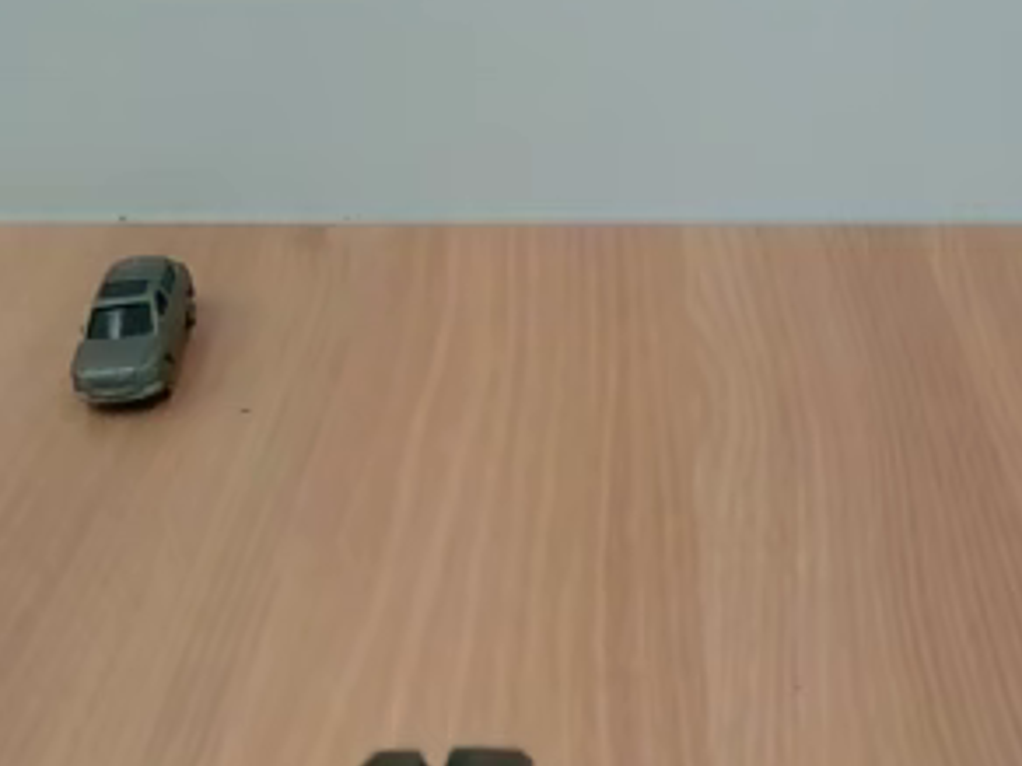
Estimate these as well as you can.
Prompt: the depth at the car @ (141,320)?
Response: 39.7 centimetres.

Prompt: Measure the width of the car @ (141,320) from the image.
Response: 2.8 centimetres.

